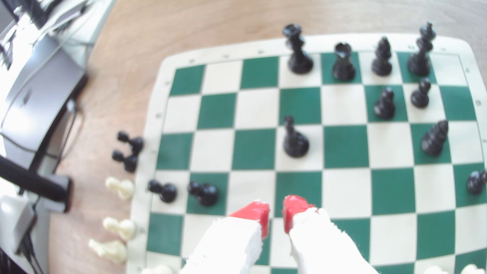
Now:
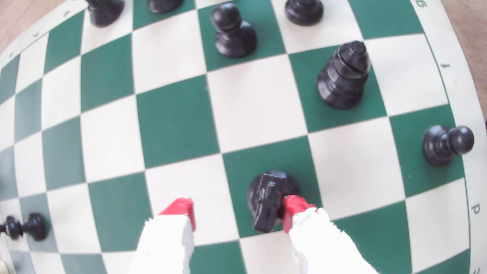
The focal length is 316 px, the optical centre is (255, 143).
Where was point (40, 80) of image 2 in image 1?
[235, 93]
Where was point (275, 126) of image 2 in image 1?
[398, 159]
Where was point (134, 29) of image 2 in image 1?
[322, 84]
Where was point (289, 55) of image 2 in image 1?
[410, 123]
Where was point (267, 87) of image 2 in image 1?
[397, 138]
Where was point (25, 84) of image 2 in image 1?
[215, 91]
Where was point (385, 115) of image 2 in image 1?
[450, 162]
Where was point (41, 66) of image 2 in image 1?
[236, 83]
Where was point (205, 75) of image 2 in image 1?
[366, 125]
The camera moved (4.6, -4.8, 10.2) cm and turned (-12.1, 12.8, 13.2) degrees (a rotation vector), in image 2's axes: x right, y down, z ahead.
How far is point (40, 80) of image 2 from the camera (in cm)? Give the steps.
Match in image 1: (235, 93)
Lens distortion: too large to triangulate
Depth ≈ 15.2 cm
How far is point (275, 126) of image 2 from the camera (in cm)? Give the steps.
Match in image 1: (398, 159)
Lens distortion: too large to triangulate
Depth ≈ 13.0 cm
